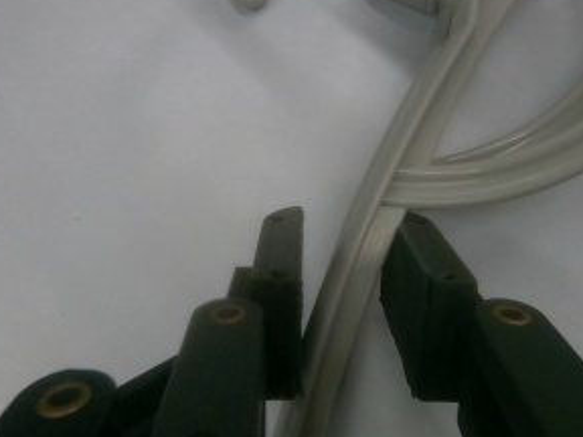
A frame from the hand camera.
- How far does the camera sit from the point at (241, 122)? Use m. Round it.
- approximately 0.14m
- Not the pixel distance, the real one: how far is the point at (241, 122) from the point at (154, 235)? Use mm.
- approximately 46mm
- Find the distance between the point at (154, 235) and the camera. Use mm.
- approximately 142mm
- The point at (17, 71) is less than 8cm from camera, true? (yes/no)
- no
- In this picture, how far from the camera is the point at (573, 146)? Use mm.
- approximately 87mm
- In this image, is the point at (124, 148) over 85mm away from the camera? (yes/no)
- yes
